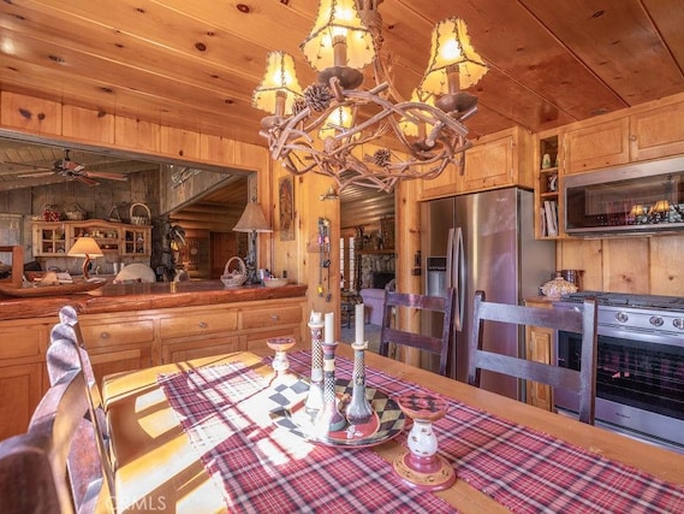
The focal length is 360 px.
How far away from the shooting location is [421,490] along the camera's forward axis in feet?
2.36

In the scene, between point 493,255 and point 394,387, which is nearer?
point 394,387

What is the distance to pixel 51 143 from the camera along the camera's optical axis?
2.40 metres

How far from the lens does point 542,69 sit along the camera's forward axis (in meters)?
1.90

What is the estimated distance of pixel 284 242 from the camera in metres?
3.22

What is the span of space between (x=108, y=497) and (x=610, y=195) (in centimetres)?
299

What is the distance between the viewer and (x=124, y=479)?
0.77 m

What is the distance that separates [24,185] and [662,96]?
1009 centimetres

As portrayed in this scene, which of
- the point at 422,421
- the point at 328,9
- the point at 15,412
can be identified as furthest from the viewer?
the point at 15,412

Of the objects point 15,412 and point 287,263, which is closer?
point 15,412

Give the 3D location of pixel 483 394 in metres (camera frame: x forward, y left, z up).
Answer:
(1.22, -0.48, -0.47)

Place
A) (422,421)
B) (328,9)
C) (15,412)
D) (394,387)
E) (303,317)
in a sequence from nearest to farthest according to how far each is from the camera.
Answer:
1. (422,421)
2. (328,9)
3. (394,387)
4. (15,412)
5. (303,317)

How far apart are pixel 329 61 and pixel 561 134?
7.67 ft

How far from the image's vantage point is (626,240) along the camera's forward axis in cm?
260

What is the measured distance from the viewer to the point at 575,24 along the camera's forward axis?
1.54 m

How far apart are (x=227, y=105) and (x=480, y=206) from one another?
6.73ft

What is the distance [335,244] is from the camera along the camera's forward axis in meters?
3.12

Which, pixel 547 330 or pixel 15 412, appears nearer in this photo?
pixel 15 412

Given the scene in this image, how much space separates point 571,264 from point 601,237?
333 millimetres

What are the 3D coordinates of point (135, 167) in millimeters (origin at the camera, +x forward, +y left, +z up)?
(8055, 4639, 1994)

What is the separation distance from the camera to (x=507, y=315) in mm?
1372

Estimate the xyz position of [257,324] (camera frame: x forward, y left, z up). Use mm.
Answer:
(2741, 644, -515)

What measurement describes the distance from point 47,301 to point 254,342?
1277 mm
